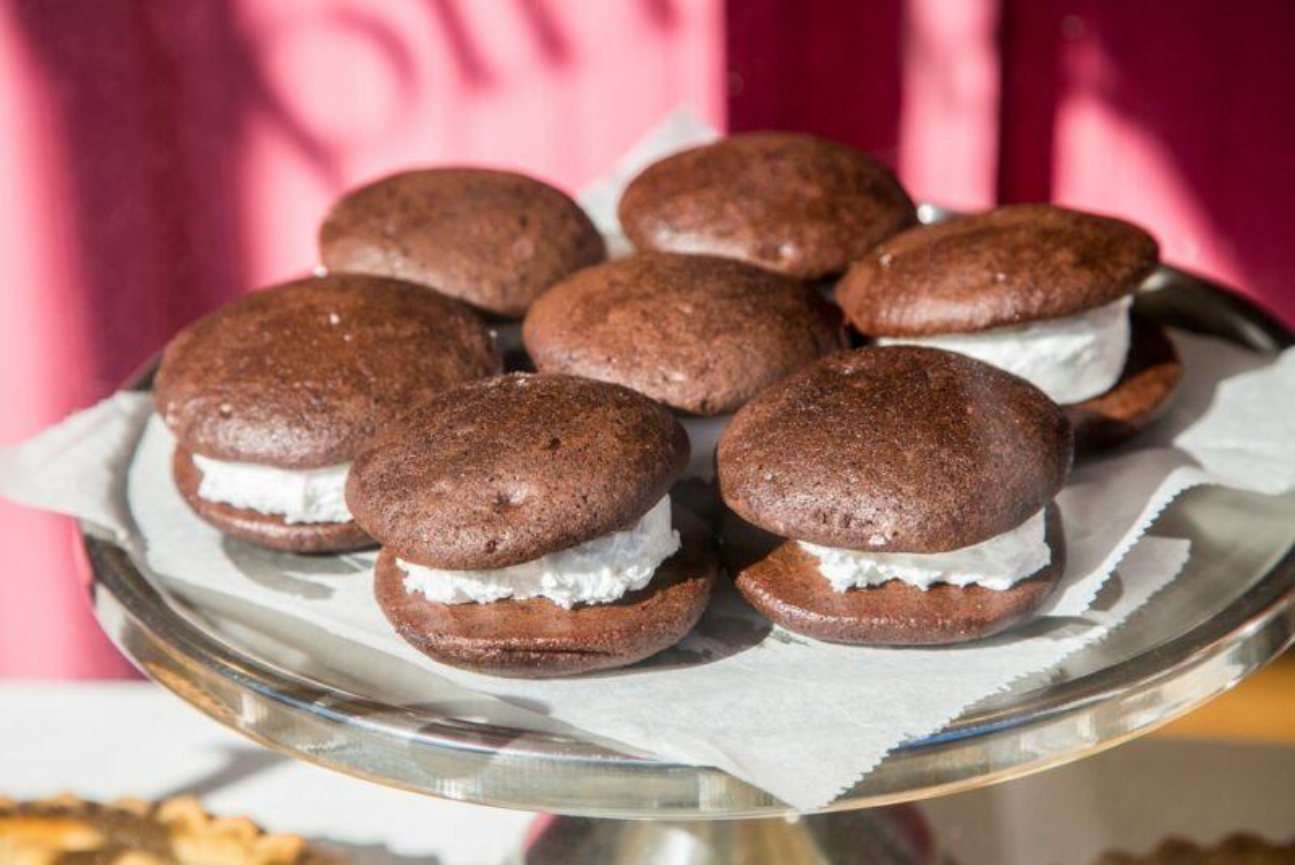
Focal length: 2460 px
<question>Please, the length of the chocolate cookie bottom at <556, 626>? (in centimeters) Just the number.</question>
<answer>7.1</answer>
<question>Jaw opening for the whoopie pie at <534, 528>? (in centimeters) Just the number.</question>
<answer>8.7</answer>
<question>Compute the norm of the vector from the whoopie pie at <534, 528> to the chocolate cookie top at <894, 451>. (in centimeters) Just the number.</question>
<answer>8.7</answer>
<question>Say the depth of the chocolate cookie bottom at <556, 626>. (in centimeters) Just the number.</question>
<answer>56.2</answer>
